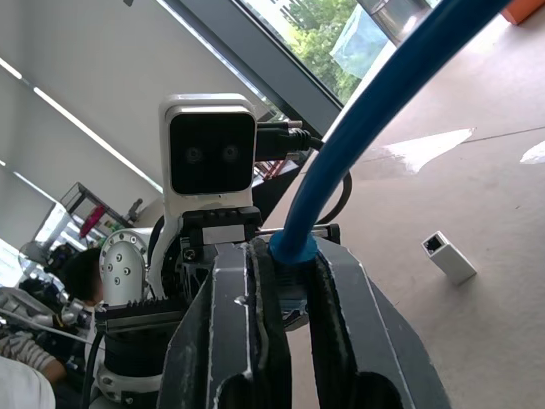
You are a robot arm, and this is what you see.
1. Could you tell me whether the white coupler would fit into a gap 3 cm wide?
Yes
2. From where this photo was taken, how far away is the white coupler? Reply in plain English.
Along the camera's viewing axis, the white coupler is 26.6 cm out.
